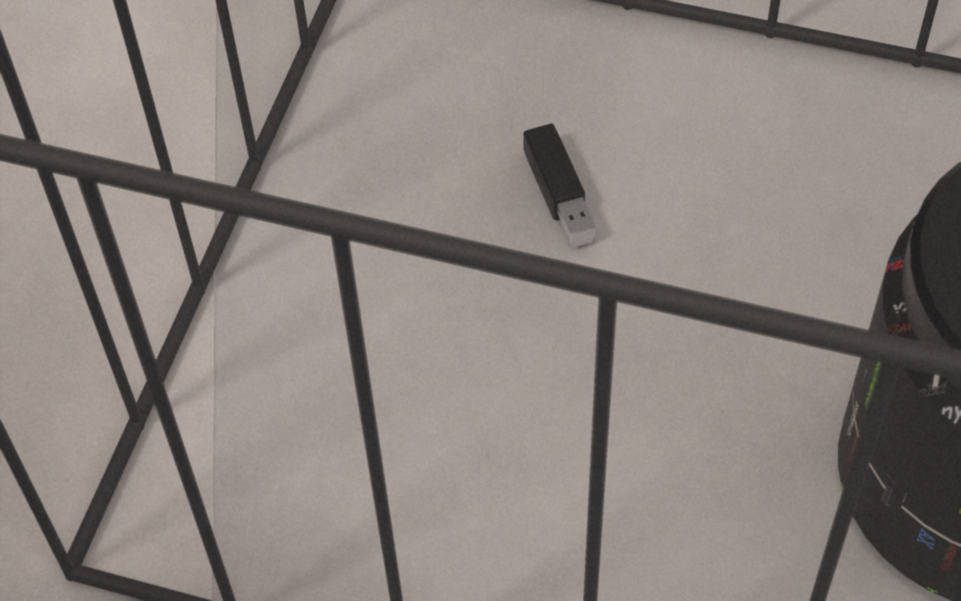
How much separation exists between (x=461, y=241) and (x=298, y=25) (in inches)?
11.31

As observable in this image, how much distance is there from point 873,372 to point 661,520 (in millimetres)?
81

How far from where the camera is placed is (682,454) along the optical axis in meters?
0.505

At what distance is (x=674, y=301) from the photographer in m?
0.297

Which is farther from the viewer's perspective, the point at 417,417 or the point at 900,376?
the point at 417,417

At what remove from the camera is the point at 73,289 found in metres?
0.541

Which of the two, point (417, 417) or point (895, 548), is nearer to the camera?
point (895, 548)

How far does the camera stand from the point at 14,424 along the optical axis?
516 millimetres

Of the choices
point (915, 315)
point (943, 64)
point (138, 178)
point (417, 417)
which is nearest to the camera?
point (138, 178)

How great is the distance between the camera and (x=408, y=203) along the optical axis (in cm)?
55.6

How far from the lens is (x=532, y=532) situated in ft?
1.618

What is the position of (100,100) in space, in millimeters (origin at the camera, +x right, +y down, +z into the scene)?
(-121, -64, 581)

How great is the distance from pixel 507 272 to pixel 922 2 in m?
0.338

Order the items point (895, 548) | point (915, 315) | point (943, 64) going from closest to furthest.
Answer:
1. point (915, 315)
2. point (895, 548)
3. point (943, 64)

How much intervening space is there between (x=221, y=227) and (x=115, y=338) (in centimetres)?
4.6

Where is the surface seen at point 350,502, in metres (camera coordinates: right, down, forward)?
(-0.036, 0.056, 0.500)

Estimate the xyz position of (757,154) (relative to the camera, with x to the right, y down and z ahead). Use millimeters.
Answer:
(86, -45, 563)

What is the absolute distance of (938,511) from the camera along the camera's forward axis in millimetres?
443

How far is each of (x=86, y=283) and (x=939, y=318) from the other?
205 mm

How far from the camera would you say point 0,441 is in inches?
16.70

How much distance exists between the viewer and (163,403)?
383mm

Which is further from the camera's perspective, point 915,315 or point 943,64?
point 943,64

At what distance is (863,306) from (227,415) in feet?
0.612
